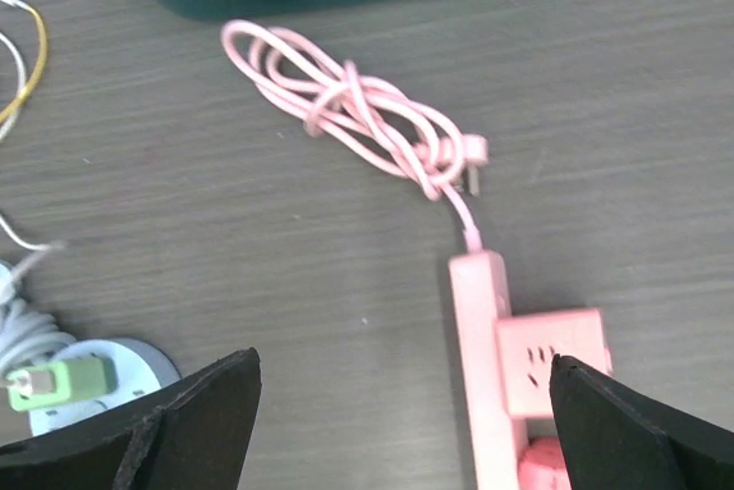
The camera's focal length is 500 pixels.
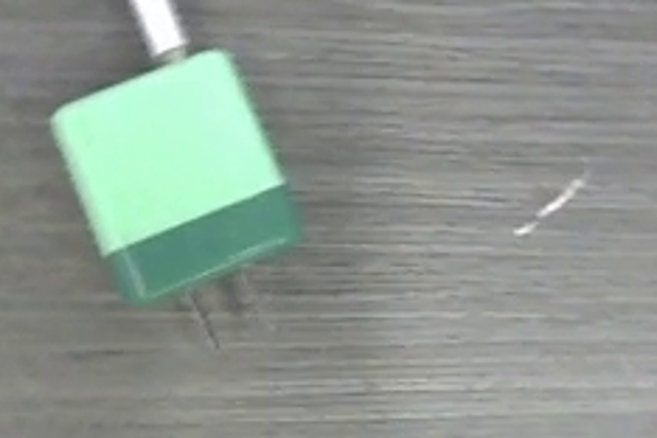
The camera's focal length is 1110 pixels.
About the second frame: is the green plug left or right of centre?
Left

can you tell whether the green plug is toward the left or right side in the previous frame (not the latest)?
Left

